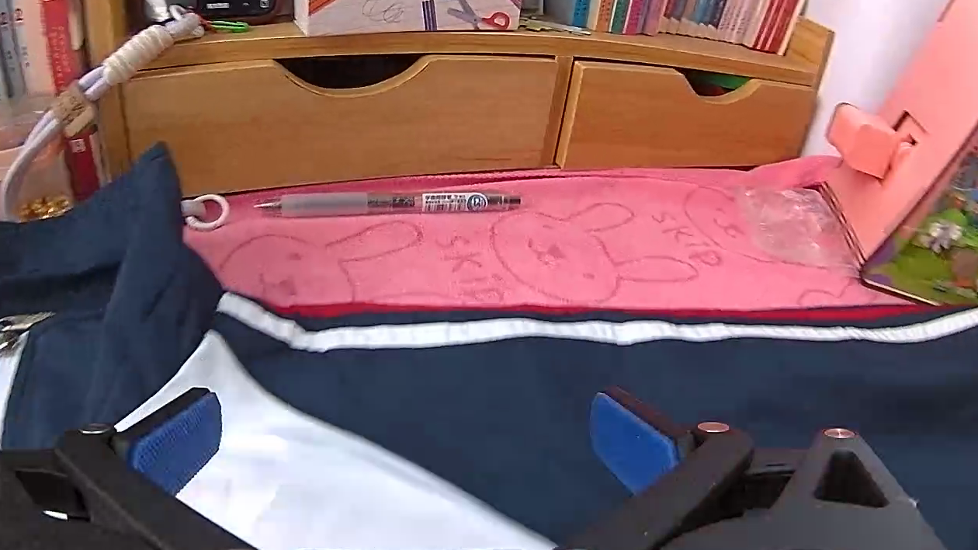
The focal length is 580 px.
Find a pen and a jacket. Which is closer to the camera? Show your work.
Pen: at (390, 203), depth ≈ 29.6 cm
Jacket: at (684, 397), depth ≈ 19.1 cm
Depths: 19.1 < 29.6
Answer: jacket
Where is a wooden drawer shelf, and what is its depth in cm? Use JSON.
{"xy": [452, 117], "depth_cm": 30.0}
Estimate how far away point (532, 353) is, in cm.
20.3
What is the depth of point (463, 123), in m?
0.303
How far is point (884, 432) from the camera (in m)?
0.169
